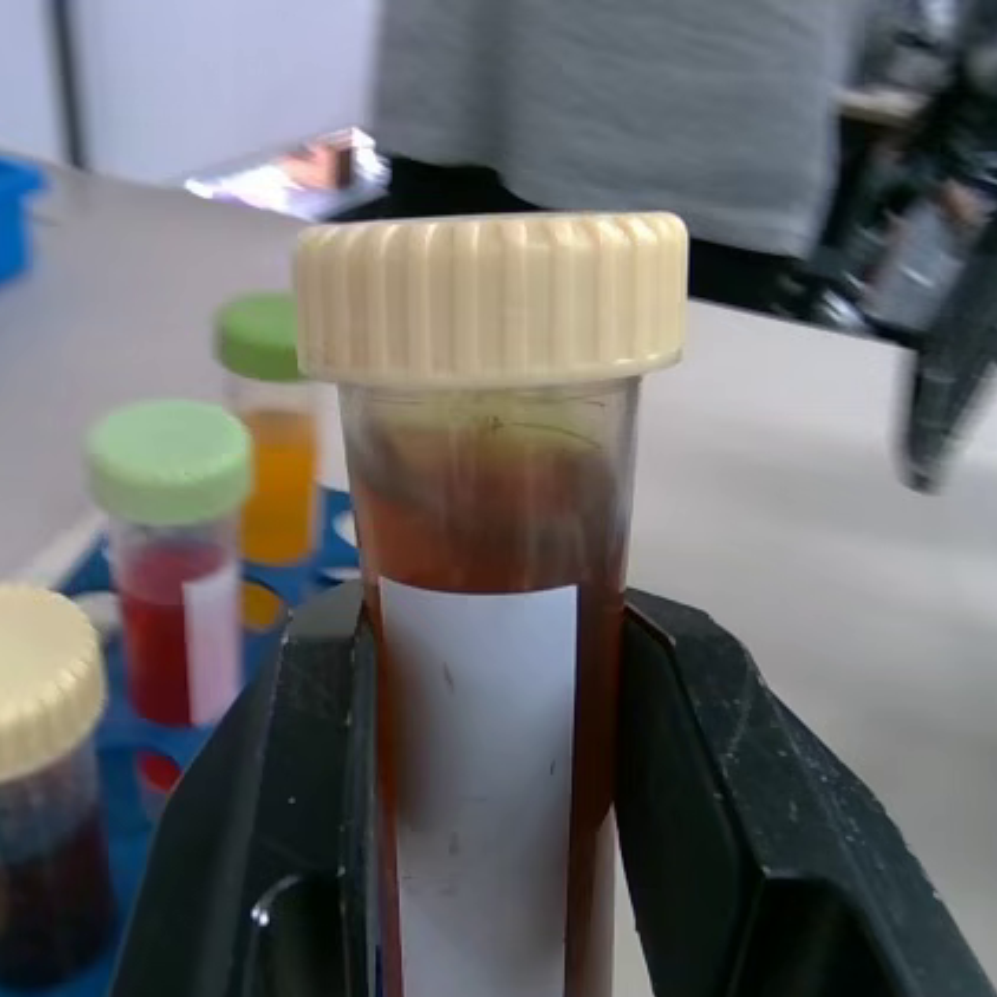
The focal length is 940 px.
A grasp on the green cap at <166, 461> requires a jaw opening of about 33 mm.
